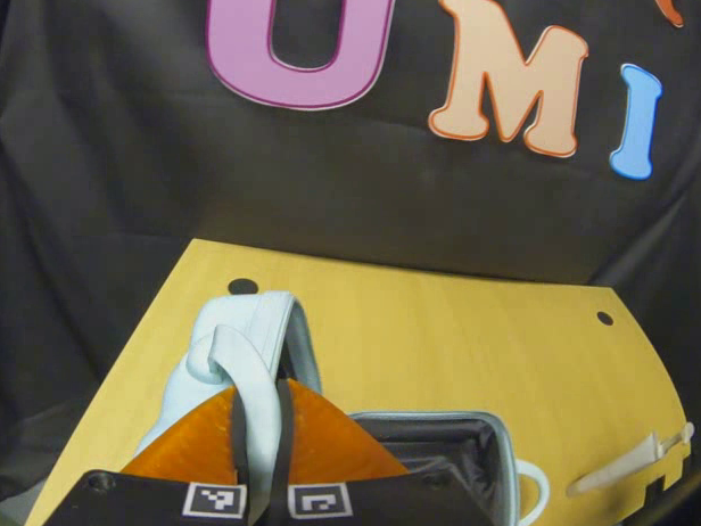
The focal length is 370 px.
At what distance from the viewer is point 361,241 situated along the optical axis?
71.7 centimetres

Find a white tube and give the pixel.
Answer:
(624, 467)

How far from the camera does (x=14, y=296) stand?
51.8 centimetres

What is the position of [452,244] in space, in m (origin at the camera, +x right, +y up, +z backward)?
(0.213, 0.040, -0.736)

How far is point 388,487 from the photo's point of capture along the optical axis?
0.231ft

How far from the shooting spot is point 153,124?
19.80 inches

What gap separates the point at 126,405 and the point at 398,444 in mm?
339

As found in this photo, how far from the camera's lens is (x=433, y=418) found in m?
0.383

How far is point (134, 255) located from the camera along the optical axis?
685 mm

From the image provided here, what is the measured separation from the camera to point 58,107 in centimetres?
42.9

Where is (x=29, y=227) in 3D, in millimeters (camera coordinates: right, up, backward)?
(-638, 69, -518)

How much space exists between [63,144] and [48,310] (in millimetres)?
450

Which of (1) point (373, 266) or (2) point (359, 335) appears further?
(1) point (373, 266)

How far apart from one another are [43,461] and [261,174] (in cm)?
102.1

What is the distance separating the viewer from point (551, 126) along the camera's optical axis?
573 millimetres

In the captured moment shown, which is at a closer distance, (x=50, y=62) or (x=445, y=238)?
(x=50, y=62)

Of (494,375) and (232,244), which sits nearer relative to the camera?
(494,375)

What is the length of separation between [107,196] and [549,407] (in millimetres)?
922

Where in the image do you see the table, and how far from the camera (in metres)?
(454, 340), 0.610 metres

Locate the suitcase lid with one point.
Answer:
(240, 343)
